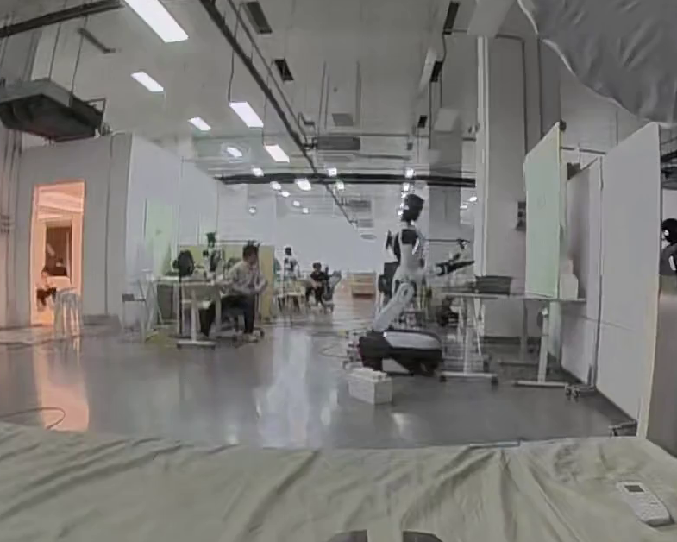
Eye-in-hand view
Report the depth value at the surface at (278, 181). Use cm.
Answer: Its depth is about 767.9 centimeters.
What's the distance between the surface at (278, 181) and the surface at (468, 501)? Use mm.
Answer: Roughly 7281 millimeters.
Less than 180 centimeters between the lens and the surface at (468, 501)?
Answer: Yes
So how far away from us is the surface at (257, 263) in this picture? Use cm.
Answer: The surface at (257, 263) sits about 640.3 centimeters away.
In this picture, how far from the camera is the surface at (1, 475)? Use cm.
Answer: That's 73.1 centimeters.
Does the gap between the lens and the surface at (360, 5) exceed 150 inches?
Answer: Yes
